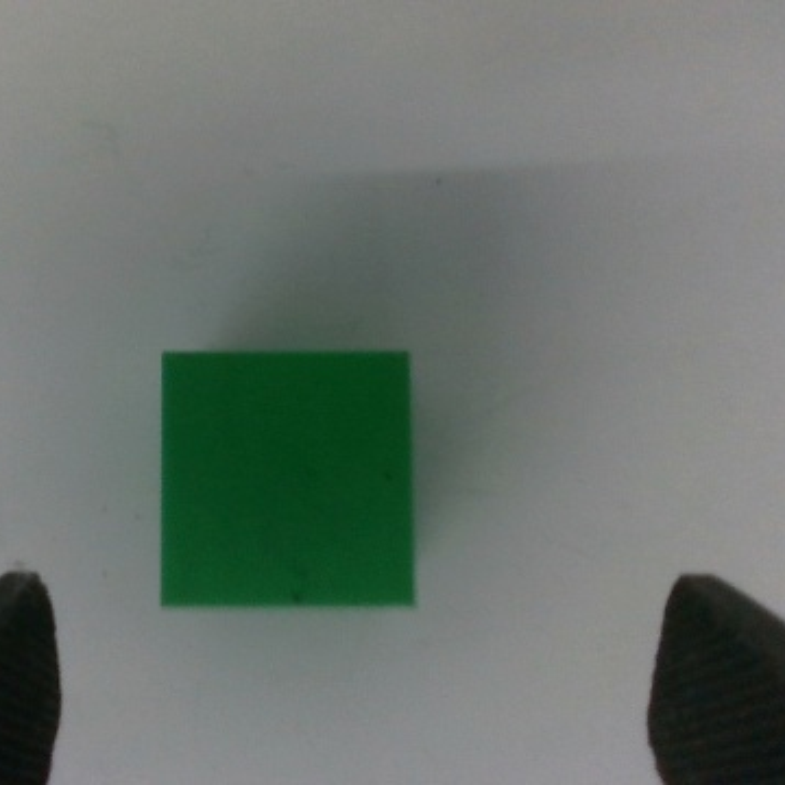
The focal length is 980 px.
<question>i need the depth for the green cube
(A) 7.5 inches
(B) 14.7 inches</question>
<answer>A</answer>
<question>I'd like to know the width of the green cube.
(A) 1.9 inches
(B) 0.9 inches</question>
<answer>A</answer>
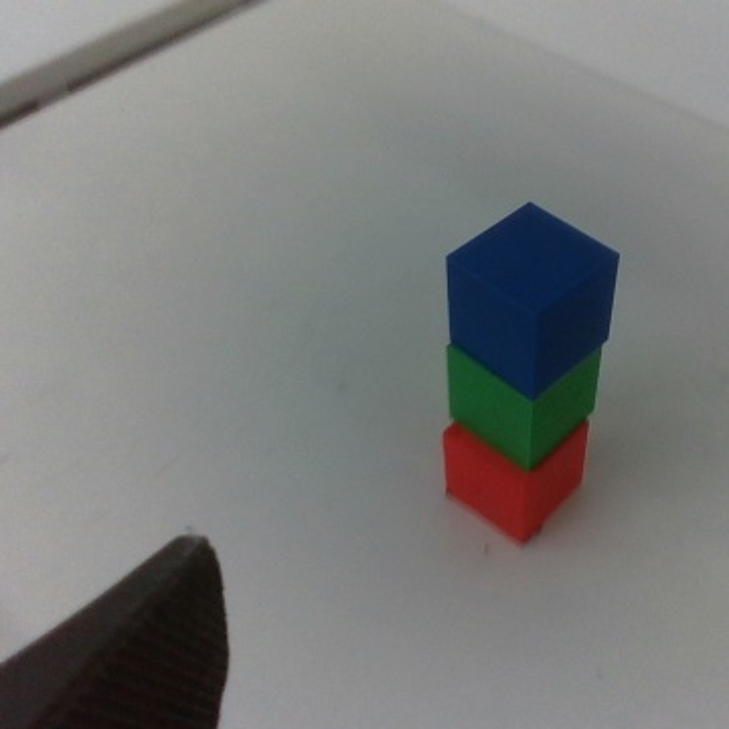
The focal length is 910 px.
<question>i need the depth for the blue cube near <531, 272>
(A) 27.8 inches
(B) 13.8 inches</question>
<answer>B</answer>
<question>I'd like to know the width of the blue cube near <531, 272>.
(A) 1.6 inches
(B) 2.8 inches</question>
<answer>B</answer>
